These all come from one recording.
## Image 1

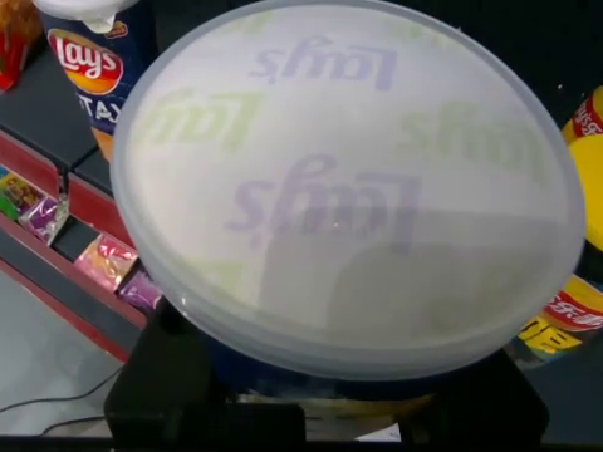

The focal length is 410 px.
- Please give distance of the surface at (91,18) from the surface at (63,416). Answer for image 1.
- Around 1.266 metres.
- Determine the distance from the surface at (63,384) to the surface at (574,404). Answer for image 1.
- Around 1.282 metres.
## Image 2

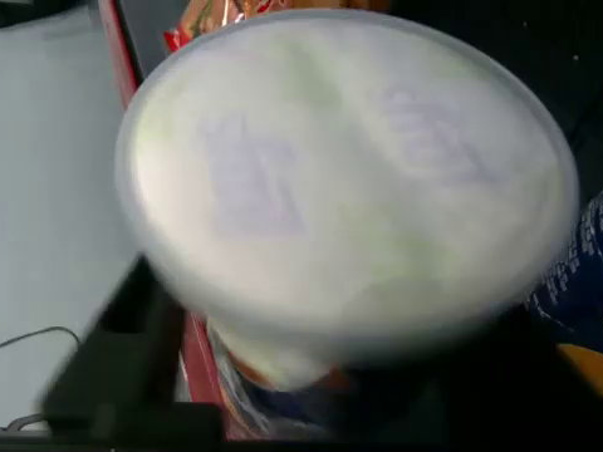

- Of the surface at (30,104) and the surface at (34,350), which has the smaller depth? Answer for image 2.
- The surface at (34,350).
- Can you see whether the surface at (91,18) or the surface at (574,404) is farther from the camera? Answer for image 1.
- The surface at (574,404).
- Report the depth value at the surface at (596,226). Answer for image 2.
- Around 0.154 metres.
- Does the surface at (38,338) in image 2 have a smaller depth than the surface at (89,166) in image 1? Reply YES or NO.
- NO.
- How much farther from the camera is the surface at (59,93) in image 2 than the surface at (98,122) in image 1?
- 1.587 metres.
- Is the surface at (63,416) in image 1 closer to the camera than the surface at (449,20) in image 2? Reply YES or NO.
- NO.
